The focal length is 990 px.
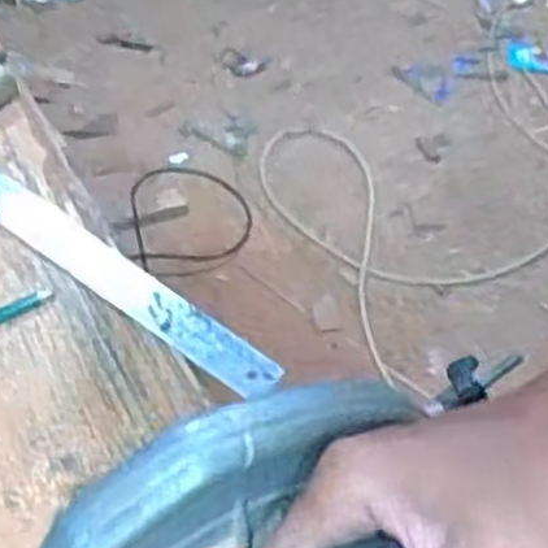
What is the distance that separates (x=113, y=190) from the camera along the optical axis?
5.943 feet

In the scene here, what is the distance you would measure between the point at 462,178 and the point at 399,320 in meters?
0.33

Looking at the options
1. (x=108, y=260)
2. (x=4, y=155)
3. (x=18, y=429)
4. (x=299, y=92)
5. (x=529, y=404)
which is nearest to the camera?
(x=529, y=404)

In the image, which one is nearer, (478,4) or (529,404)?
(529,404)

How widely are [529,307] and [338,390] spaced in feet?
4.22

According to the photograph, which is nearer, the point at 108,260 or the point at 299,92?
the point at 108,260

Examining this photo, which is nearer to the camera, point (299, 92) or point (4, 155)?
point (4, 155)

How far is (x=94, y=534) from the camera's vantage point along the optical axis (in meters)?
0.35

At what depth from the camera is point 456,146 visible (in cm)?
186.6

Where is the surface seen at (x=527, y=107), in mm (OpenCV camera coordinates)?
(482, -318, 1928)

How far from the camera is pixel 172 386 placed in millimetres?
718

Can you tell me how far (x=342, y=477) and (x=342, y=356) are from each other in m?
1.30

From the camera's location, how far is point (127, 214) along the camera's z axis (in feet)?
5.77

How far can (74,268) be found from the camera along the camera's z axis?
0.76 metres

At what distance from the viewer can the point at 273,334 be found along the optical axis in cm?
161.0

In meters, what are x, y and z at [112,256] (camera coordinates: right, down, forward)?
(-0.126, -0.014, 0.760)

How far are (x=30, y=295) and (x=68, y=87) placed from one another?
1323 mm

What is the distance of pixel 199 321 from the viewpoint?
74.5 centimetres

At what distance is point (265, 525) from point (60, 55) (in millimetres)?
1829

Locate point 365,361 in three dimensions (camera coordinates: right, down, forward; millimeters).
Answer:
(147, 142, 1607)

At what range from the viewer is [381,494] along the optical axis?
0.31 meters

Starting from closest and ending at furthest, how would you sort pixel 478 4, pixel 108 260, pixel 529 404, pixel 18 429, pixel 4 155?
pixel 529 404 → pixel 18 429 → pixel 108 260 → pixel 4 155 → pixel 478 4

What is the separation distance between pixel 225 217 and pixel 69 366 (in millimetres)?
993
